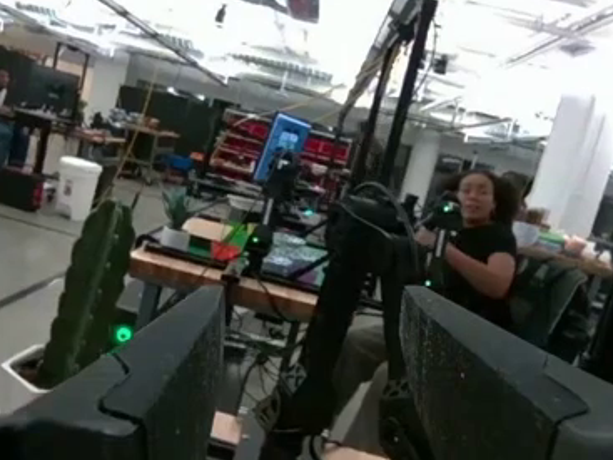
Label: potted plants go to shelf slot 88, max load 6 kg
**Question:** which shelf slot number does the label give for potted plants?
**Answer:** The label says potted plants go to shelf slot 88.

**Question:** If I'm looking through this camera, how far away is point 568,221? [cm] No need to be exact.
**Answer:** 499 centimeters

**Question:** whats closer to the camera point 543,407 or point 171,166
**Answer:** Point 543,407

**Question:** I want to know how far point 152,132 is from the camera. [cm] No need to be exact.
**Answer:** 543 centimeters

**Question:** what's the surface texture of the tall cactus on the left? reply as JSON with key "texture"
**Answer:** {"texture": "ribbed"}

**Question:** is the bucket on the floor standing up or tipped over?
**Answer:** standing upright

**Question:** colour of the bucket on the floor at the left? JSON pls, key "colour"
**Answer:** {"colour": "white"}

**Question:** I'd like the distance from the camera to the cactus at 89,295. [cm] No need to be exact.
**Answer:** 62 centimeters

